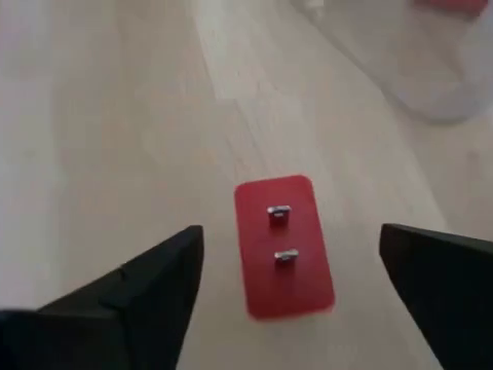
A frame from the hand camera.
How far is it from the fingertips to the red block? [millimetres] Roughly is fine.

6 mm.

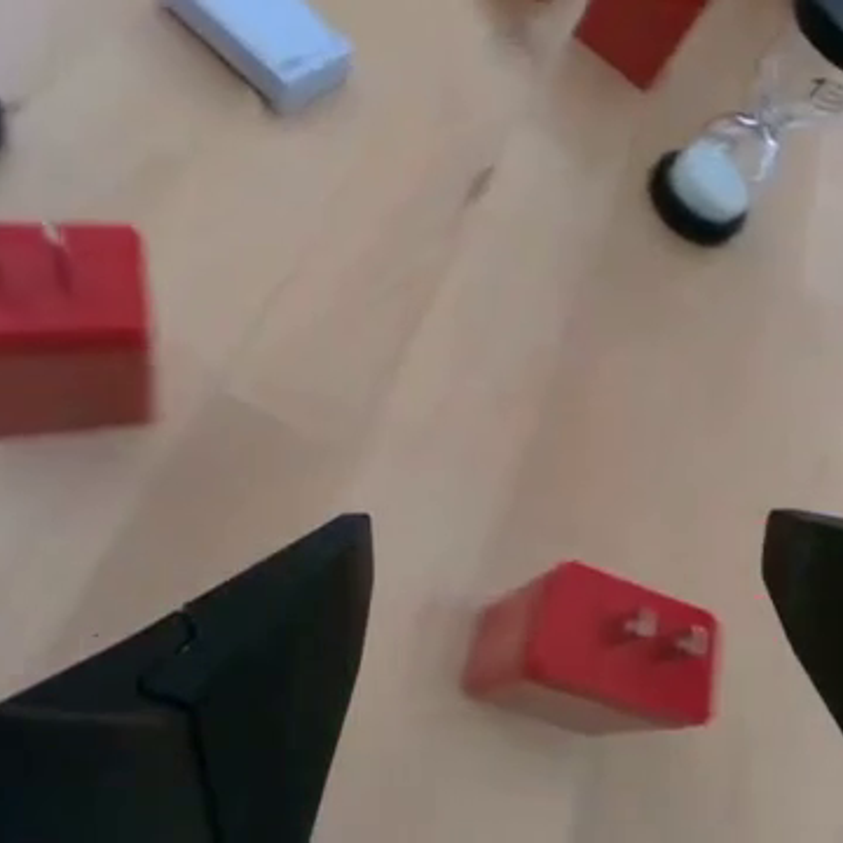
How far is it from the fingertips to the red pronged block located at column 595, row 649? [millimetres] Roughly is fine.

70 mm.

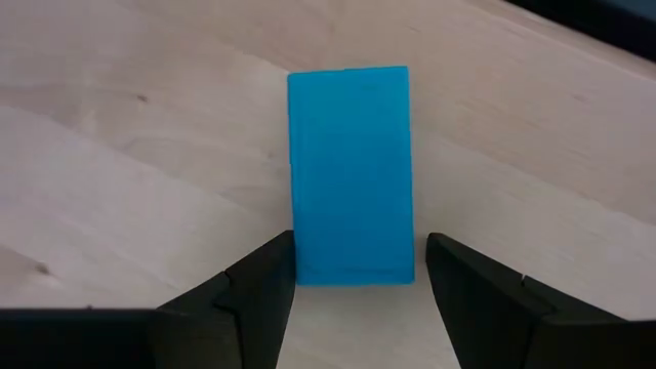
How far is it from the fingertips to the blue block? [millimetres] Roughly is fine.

31 mm.

